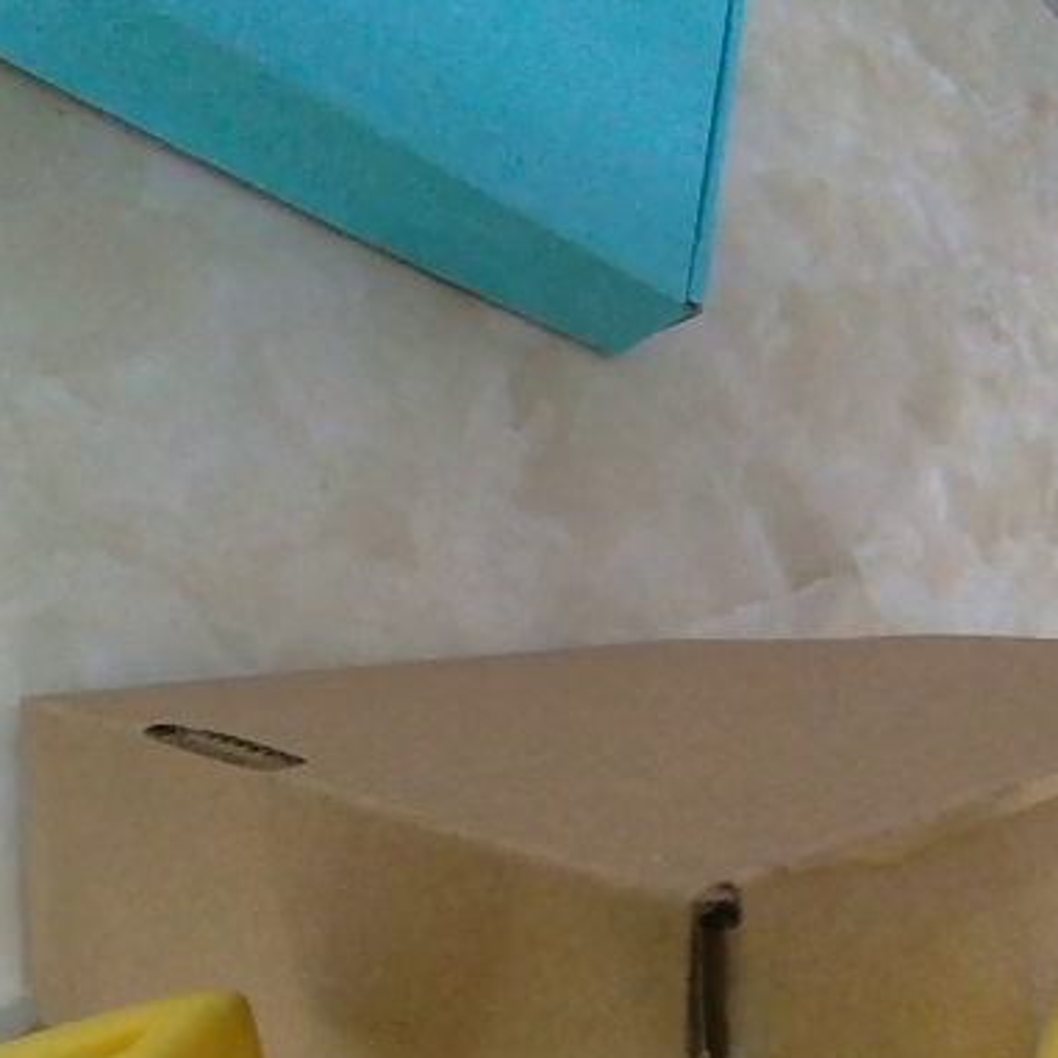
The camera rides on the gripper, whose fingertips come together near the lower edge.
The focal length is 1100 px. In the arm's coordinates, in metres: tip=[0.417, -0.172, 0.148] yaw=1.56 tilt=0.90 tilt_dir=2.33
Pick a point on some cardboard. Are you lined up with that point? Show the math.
Cardboard: pixel (653, 962)
Going straight down, the gripper lands at: (649, 1052)
Error right in the image ≈ -0.014 m
Error up in the image ≈ 0.011 m
Image right, in the arm's axes = (cos(yaw), sin(yaw)) = (cos(1.56), sin(1.56)) = (0.011, 1.000)
Image up, in the arm's axes = (-sin(yaw), cos(yaw)) = (-1.000, 0.011)
Move = error right * image right + error up * image up = -0.014 * (0.011, 1.000) + 0.011 * (-1.000, 0.011) = (-0.011, -0.014) m
Goal = tip + move = (0.417, -0.172) + (-0.011, -0.014) = (0.406, -0.186) m
Length of the move = sqrt((-0.011)^2 + (-0.014)^2) = 0.018 m
Lined up (within 0.02 m)? 0.018 < 0.02, so yes
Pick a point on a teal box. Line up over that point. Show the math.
Teal box: pixel (520, 131)
Going straight down, the gripper lands at: (649, 1052)
Error right in the image ≈ 0.050 m, ignoring height (the point only appears left of the landing spot because of the viewpoint)
Error up in the image ≈ 0.153 m
Image right, in the arm's axes = (cos(yaw), sin(yaw)) = (cos(1.56), sin(1.56)) = (0.011, 1.000)
Image up, in the arm's axes = (-sin(yaw), cos(yaw)) = (-1.000, 0.011)
Move = error right * image right + error up * image up = 0.050 * (0.011, 1.000) + 0.153 * (-1.000, 0.011) = (-0.152, 0.052) m
Goal = tip + move = (0.417, -0.172) + (-0.152, 0.052) = (0.265, -0.120) m
Length of the move = sqrt((-0.152)^2 + 0.052^2) = 0.161 m
Lined up before the move (within 0.02 m)? 0.161 >= 0.02, so no
